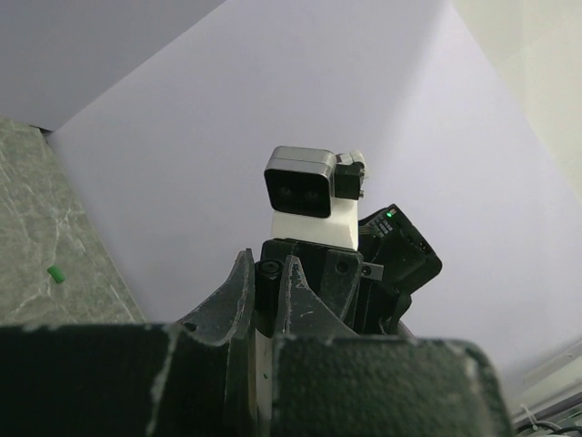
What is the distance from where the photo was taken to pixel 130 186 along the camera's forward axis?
796 mm

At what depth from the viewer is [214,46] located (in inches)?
30.21

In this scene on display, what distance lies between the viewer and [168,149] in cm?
78.2

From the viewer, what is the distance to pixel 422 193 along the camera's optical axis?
0.713 metres

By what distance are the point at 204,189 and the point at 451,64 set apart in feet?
1.856

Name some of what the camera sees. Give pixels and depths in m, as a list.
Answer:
- grey marbled desk (36, 209): 0.639 m
- small green cap (56, 273): 0.593 m

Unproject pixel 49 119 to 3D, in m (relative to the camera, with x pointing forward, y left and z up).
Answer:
(0.788, 0.538, 0.226)

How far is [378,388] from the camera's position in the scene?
0.099 ft

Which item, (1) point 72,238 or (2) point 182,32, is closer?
(1) point 72,238

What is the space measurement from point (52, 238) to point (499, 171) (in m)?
0.850

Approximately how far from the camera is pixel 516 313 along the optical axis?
694mm

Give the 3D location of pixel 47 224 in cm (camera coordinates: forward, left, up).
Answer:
(64.3, 44.2, -0.6)

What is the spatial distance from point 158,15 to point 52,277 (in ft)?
1.749

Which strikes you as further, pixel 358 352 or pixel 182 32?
pixel 182 32

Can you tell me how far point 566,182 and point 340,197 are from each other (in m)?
0.676

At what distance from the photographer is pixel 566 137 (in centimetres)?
68.7

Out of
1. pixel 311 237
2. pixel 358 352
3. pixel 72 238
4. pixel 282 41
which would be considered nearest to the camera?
pixel 358 352

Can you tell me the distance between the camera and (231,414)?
0.208ft
